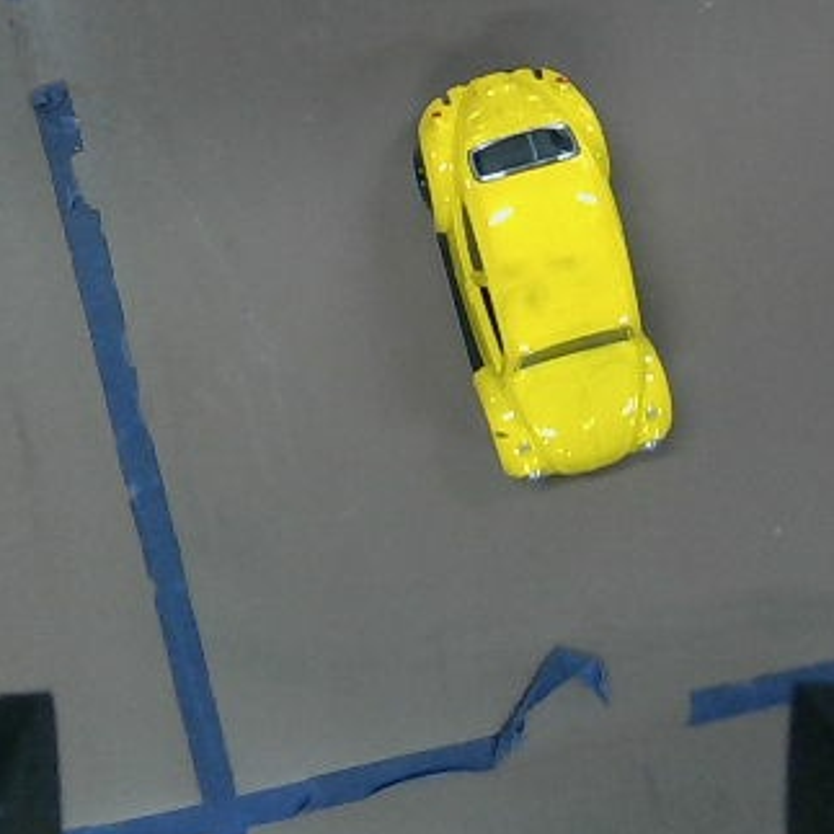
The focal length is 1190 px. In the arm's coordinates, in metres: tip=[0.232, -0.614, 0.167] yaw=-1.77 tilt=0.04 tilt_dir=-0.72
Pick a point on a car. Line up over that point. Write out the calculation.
Car: pixel (509, 143)
Where the gripper would land: (361, 460)
Gap right in the picture ≈ 0.036 m
Gap up in the picture ≈ 0.085 m
Picture right, in the arm's axes = (cos(yaw), sin(yaw)) = (cos(-1.77), sin(-1.77)) = (-0.198, -0.980)
Picture up, in the arm's axes = (-sin(yaw), cos(yaw)) = (0.980, -0.198)
Move = gap right × picture right + gap up × picture up = 0.036 × (-0.198, -0.980) + 0.085 × (0.980, -0.198) = (0.076, -0.052) m
New position = tip + move = (0.232, -0.614) + (0.076, -0.052) = (0.308, -0.666) m
Length of the move = √(0.076² + (-0.052)²) = 0.092 m
Lined up before moving (within 0.02 m)? 0.092 ≥ 0.02, so no
